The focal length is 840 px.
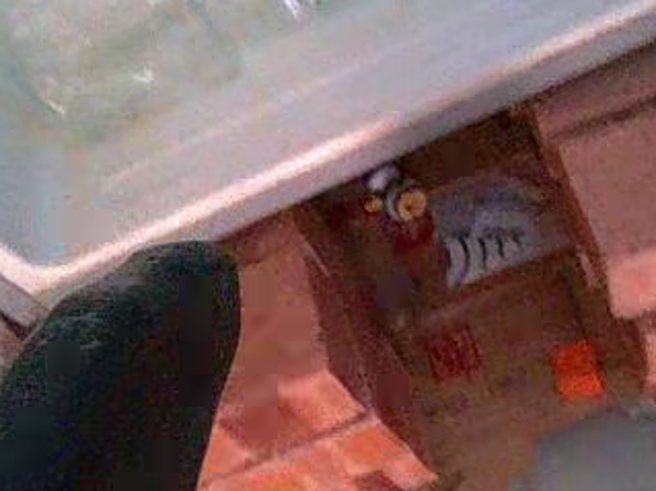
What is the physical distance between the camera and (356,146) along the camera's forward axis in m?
0.43

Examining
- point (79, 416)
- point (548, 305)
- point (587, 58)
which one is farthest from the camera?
point (548, 305)

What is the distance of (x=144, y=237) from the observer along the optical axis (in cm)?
43.6

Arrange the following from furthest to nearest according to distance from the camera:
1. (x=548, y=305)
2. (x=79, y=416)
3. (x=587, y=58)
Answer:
(x=548, y=305), (x=587, y=58), (x=79, y=416)

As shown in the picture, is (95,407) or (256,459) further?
(256,459)

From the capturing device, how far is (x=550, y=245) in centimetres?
59.7

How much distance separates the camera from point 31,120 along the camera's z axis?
481mm

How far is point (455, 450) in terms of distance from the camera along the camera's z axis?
53.7 centimetres

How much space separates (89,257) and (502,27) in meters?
0.24

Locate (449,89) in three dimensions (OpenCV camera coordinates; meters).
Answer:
(0.061, -0.078, 0.414)

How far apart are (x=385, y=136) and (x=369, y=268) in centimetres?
20.5

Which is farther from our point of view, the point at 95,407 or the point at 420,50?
the point at 420,50

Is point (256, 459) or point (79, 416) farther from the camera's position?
point (256, 459)

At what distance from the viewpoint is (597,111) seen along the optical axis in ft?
1.37

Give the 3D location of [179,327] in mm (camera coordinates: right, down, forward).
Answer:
(-14, 8, 85)

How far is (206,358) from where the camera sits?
95 mm

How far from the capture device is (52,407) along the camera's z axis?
6.7cm

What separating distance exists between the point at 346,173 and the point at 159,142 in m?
0.10

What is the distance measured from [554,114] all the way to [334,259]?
168mm

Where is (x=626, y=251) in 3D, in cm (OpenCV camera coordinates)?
(13.7, 0.3, 37.0)

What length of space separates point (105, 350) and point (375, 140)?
363 millimetres

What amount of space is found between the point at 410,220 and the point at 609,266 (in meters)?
0.29

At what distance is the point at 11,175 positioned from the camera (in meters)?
0.46
